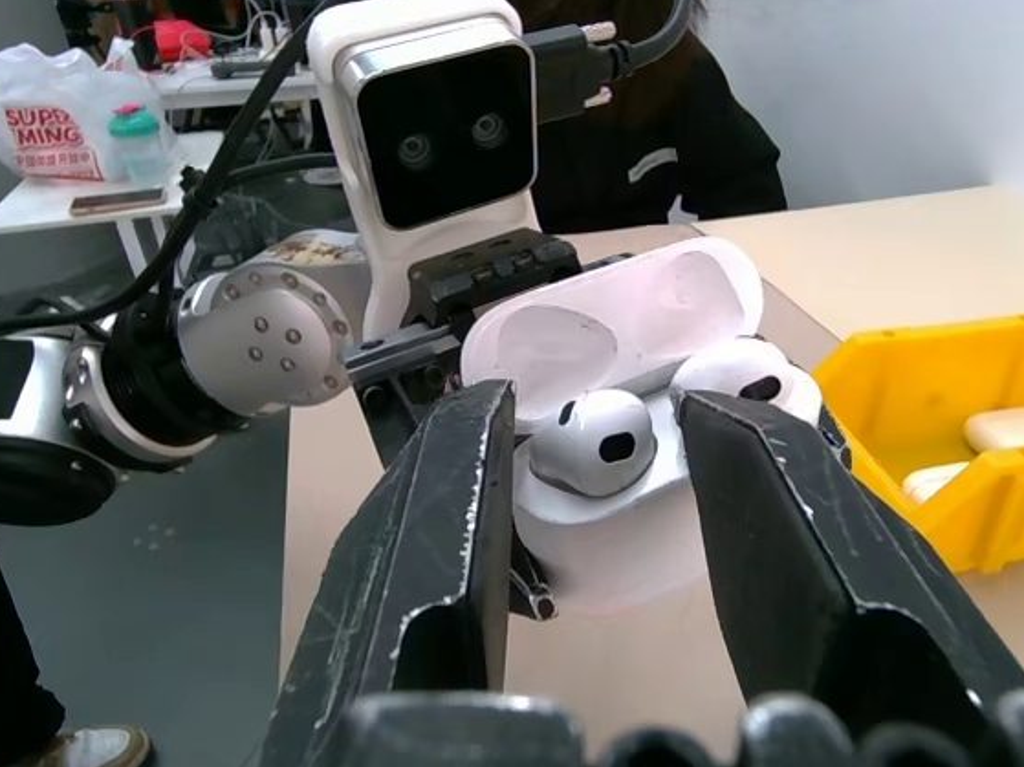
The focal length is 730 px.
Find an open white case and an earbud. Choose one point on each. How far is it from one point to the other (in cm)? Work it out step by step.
Open white case: pixel (614, 551), depth ≈ 11.1 cm
Earbud: pixel (592, 442), depth ≈ 10.6 cm
Difference in the image plane ≈ 1.8 cm
Depth difference = 11.1 - 10.6 = 0.5 cm
Distance = sqrt(difference in the image plane^2 + depth difference^2) = sqrt(1.8^2 + 0.5^2) = 1.9 cm
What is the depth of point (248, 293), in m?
0.250
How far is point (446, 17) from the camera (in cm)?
15.6
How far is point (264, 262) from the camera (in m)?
0.251
